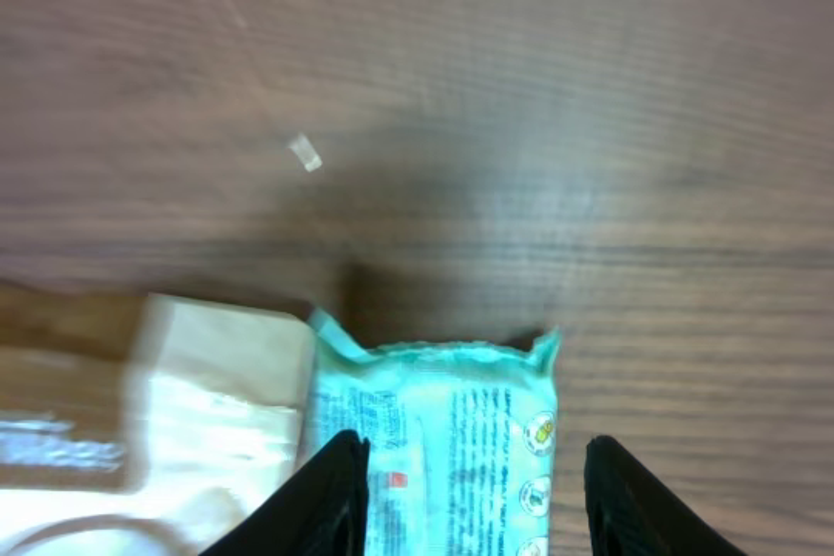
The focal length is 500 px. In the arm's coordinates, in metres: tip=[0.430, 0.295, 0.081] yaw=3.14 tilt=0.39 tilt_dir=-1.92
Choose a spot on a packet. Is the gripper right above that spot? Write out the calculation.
Packet: at (440, 440)
Where the gripper would land: (465, 382)
Offset right in the picture ~ -0.007 m
Offset up in the picture ~ -0.018 m
Picture right, in the arm's axes = (cos(yaw), sin(yaw)) = (cos(3.14), sin(3.14)) = (-1.000, 0.002)
Picture up, in the arm's axes = (-sin(yaw), cos(yaw)) = (-0.002, -1.000)
Move = offset right * picture right + offset up * picture up = -0.007 * (-1.000, 0.002) + (-0.018) * (-0.002, -1.000) = (0.007, 0.018) m
Goal = tip + move = (0.430, 0.295) + (0.007, 0.018) = (0.437, 0.313) m
Length of the move = sqrt(0.007**2 + 0.018**2) = 0.019 m
Lined up (within 0.02 m)? 0.019 < 0.02, so yes
